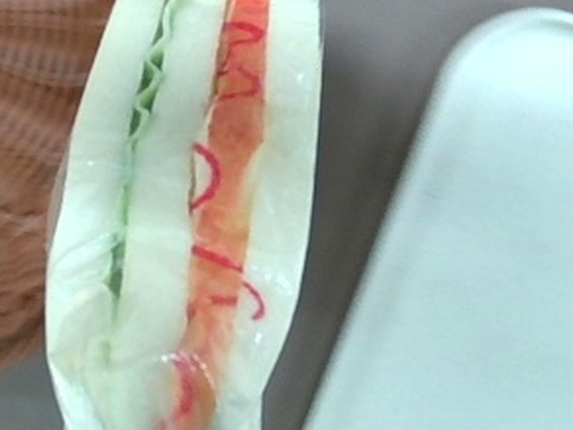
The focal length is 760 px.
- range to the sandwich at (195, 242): 5.6 inches
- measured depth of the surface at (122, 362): 5.2 inches
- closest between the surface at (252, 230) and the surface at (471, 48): the surface at (252, 230)
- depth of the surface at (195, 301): 5.4 inches
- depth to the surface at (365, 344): 13.0 inches
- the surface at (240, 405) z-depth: 5.4 inches
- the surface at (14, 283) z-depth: 11.3 inches
